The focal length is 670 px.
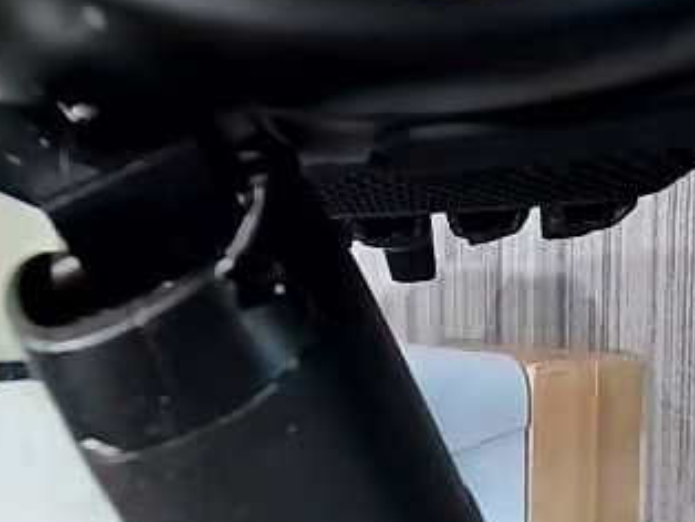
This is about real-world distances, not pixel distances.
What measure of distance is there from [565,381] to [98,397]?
685 mm

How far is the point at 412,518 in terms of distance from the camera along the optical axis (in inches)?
2.56

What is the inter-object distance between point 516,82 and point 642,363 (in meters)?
0.78

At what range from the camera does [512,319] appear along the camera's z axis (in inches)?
36.69

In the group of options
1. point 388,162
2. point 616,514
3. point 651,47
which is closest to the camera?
point 651,47

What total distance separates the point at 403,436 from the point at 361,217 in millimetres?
43

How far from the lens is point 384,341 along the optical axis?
70 mm

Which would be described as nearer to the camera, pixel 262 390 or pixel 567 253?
pixel 262 390

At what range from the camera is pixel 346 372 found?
6.2 centimetres

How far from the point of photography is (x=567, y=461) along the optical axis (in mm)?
682

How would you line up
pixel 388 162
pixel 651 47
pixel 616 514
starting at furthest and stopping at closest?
pixel 616 514
pixel 388 162
pixel 651 47

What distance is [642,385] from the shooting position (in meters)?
0.75

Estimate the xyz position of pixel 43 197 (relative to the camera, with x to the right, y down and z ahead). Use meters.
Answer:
(-0.027, -0.005, 0.064)

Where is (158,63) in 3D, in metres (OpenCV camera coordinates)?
(-0.014, -0.014, 0.055)

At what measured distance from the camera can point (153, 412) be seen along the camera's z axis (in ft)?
0.19

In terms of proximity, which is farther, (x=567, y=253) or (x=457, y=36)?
(x=567, y=253)

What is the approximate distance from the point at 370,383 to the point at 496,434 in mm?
598

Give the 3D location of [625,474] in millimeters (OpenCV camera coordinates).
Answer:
(326, 249, 730)

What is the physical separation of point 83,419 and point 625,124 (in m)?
0.06

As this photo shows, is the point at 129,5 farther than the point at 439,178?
No

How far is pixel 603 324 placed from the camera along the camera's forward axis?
79.7 cm

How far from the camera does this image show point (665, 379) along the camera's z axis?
28.40 inches
